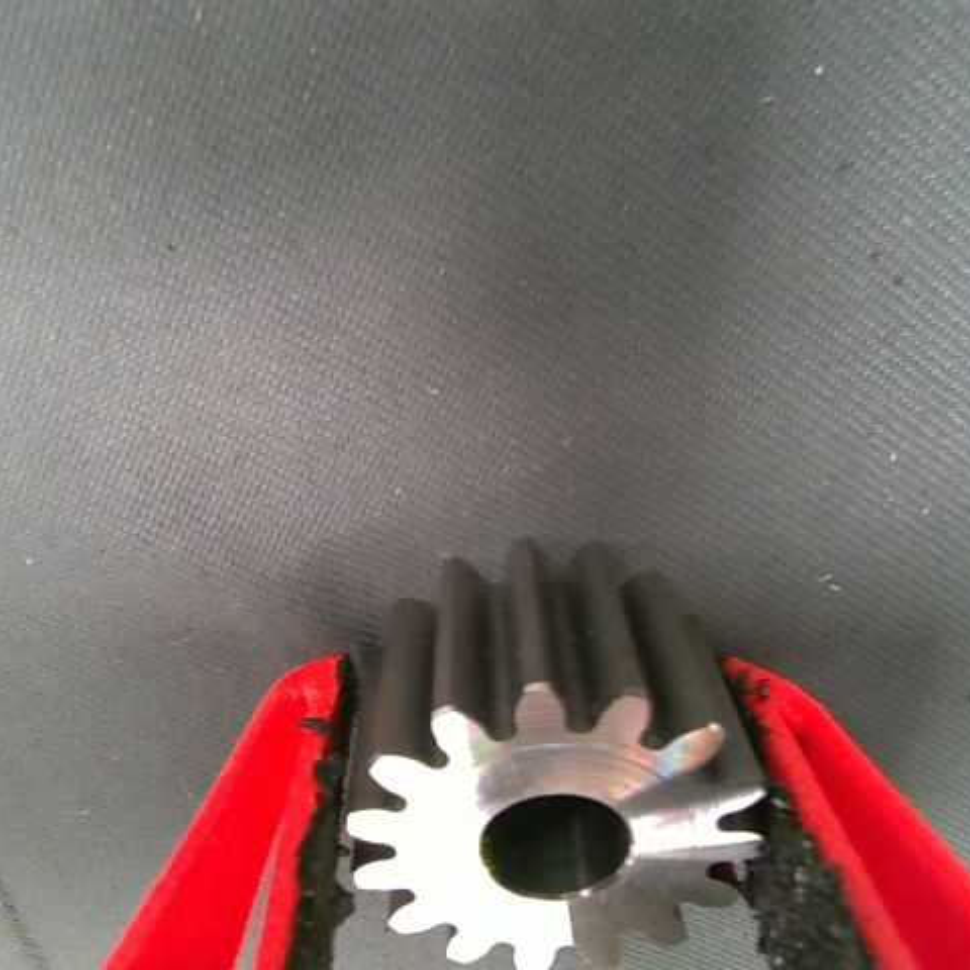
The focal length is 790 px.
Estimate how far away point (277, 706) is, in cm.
7.9
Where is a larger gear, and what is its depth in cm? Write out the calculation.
Position in the image: (552, 766)
Opposite edges: (356, 746), (755, 768)
Apparent span = sqrt((755 - 356)^2 + (768 - 746)^2) = 400 px
Actual span: about 3.8 cm
Depth = focal length * actual span / apparent span = 790 * 3.8 / 400 = 7.5 cm
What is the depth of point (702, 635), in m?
0.09
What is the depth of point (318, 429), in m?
0.08
